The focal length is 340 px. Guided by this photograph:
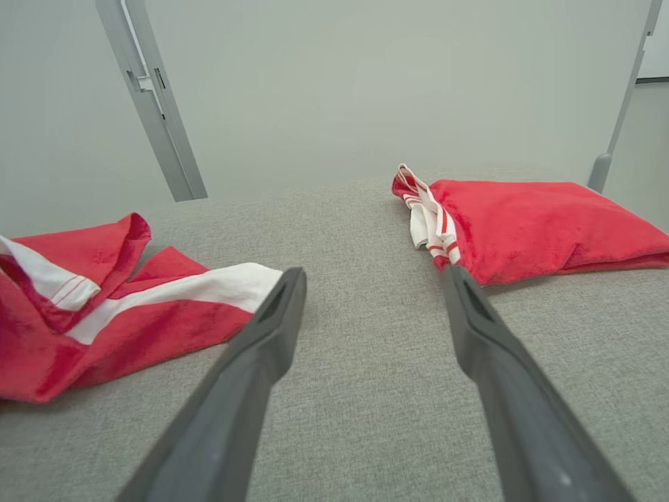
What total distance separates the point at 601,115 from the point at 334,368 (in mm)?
888

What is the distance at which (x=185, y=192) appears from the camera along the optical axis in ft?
2.532

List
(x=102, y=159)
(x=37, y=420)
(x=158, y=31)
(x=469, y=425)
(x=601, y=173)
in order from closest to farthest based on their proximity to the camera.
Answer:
(x=469, y=425) < (x=37, y=420) < (x=158, y=31) < (x=102, y=159) < (x=601, y=173)

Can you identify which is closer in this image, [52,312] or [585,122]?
[52,312]

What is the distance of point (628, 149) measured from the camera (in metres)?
1.782

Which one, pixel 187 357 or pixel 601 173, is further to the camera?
pixel 601 173

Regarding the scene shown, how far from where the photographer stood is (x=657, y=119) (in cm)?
211.6

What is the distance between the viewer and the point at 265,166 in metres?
0.748

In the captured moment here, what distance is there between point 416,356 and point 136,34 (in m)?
0.709

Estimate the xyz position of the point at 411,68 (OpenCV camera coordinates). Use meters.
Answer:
(0.150, -0.356, 0.657)

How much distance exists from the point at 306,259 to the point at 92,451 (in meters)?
0.186

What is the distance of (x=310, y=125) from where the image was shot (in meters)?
0.708

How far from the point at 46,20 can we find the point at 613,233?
86.8 centimetres

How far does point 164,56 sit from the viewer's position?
62.5 cm

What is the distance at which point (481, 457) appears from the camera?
166mm

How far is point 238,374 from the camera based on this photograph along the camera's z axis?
0.071 metres

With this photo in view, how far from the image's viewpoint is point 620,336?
0.685 ft

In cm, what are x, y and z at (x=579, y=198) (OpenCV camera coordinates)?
(23.4, -5.0, 30.9)

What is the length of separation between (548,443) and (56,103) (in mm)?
874

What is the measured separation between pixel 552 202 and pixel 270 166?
22.87 inches

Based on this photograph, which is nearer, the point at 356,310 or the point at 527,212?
the point at 356,310

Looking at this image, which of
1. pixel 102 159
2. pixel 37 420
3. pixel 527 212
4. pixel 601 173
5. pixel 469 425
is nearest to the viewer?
pixel 469 425

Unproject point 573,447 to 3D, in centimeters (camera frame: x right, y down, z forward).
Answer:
(4.1, 3.4, 5.4)
